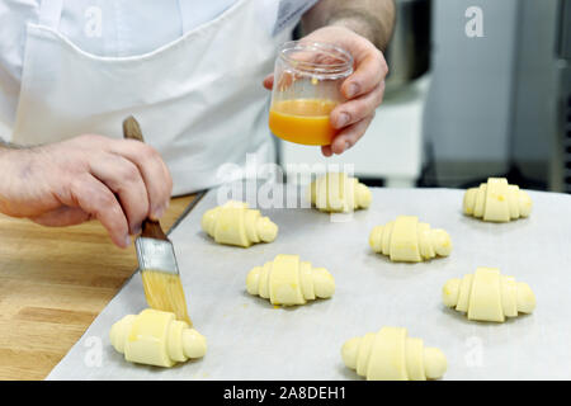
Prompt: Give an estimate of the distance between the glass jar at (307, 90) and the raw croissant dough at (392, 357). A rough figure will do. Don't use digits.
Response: thirty-two centimetres

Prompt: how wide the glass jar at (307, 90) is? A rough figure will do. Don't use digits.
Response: seven centimetres

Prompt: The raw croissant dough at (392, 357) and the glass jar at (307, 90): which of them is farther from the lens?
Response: the glass jar

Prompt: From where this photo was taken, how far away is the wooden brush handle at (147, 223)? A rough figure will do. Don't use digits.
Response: one hundred four centimetres

